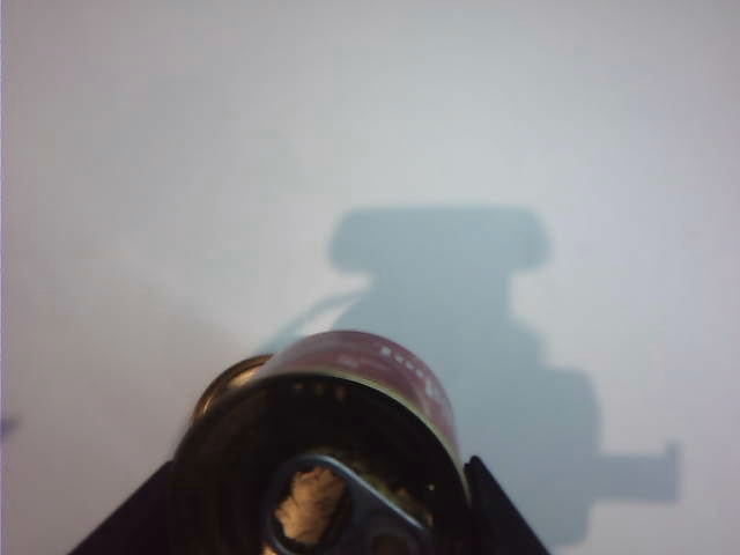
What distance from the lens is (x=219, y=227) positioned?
230mm

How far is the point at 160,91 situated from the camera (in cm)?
24.5

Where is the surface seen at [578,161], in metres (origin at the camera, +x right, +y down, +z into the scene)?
(0.084, -0.048, 0.220)

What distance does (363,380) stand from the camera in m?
0.090

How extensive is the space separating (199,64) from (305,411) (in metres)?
0.210

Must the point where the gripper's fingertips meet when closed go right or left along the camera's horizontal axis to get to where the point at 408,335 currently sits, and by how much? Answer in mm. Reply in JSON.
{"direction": "right", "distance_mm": 22}

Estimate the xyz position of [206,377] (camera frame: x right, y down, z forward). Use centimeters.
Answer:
(-7.1, 4.2, 21.9)

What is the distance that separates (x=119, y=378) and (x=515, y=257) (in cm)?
17.3

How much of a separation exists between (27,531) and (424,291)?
0.627 ft

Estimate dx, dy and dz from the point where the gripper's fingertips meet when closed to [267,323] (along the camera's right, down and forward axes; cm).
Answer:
(-3.7, -1.7, 12.5)

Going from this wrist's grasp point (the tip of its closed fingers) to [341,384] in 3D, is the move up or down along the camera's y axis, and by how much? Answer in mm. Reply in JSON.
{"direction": "up", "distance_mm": 19}

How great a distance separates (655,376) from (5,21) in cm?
34.1

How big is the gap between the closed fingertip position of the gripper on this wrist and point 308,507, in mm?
10

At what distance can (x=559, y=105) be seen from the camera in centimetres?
22.5

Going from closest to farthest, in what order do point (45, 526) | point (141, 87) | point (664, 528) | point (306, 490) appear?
point (306, 490) → point (664, 528) → point (45, 526) → point (141, 87)

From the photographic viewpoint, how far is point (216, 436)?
91mm

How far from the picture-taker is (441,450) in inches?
3.60

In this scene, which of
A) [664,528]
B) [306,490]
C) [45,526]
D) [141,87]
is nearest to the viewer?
[306,490]

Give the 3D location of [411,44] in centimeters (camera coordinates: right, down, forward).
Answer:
(1.5, -10.4, 23.7)

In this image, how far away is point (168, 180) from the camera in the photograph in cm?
23.6

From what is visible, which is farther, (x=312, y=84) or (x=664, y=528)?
(x=312, y=84)

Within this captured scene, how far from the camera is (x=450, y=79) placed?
0.232 meters

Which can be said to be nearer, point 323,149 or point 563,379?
point 563,379

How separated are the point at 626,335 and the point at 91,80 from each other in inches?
10.33

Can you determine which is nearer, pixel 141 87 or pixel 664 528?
pixel 664 528

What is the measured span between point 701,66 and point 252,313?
21.6cm

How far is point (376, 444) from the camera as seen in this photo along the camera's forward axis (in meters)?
0.090
